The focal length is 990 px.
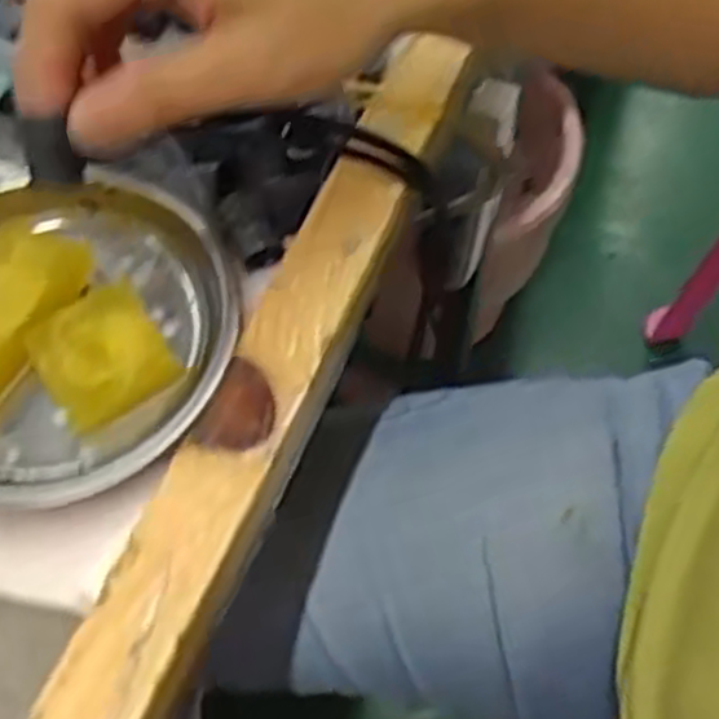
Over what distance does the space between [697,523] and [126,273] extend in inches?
9.26

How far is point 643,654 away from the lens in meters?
0.368

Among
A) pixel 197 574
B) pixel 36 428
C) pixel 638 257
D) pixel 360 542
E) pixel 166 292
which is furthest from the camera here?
pixel 638 257

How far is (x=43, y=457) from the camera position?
0.325 metres

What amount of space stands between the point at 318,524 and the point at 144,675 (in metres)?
0.198

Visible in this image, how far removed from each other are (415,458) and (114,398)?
165 mm

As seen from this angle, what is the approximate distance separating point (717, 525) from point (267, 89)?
230mm

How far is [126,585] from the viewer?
28.4cm

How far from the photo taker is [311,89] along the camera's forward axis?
0.971 ft

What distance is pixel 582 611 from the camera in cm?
41.5

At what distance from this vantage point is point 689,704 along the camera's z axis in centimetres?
33.3

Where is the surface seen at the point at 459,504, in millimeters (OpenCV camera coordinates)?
(42, 61, 423)

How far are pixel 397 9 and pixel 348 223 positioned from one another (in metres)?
0.079

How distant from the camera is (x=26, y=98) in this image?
0.288 metres

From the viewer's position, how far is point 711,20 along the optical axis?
1.179ft

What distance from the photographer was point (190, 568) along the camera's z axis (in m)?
0.286

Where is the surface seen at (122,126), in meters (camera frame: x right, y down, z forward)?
(-0.070, -0.069, 0.285)

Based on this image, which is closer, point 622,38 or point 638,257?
point 622,38

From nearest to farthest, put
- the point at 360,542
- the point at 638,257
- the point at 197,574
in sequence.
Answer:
the point at 197,574, the point at 360,542, the point at 638,257

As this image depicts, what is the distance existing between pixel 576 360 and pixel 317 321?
33.83 inches

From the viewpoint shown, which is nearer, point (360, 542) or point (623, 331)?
point (360, 542)

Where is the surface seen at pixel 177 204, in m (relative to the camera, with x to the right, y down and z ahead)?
(-0.067, -0.057, 0.357)

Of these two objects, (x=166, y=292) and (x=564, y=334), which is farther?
(x=564, y=334)
